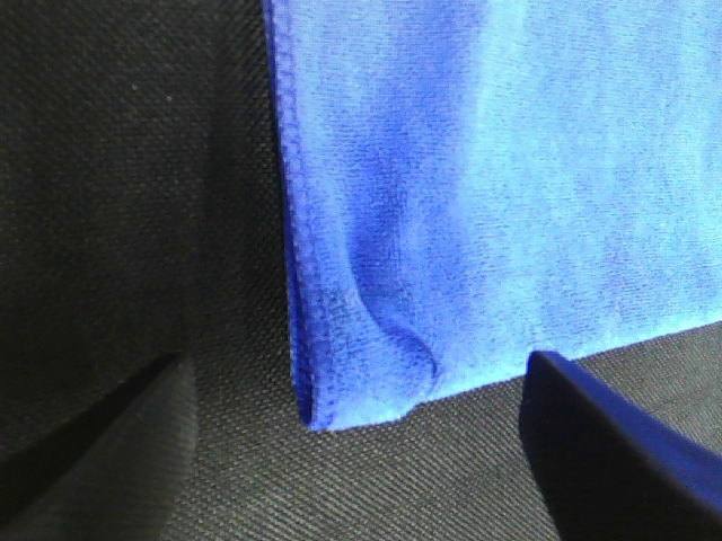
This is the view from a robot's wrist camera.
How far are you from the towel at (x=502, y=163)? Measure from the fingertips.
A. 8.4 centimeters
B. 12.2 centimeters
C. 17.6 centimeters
A
